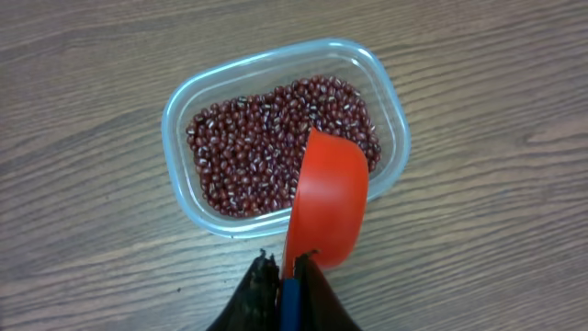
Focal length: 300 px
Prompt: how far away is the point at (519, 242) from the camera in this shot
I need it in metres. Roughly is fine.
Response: 0.25 m

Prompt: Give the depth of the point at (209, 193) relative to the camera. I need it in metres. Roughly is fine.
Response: 0.21 m

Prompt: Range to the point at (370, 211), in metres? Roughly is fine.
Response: 0.26 m

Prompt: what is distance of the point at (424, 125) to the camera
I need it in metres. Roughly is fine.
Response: 0.27 m

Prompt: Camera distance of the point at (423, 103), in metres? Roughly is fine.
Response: 0.28 m

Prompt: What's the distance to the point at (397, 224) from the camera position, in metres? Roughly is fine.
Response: 0.25 m

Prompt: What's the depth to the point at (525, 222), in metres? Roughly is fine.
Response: 0.26 m

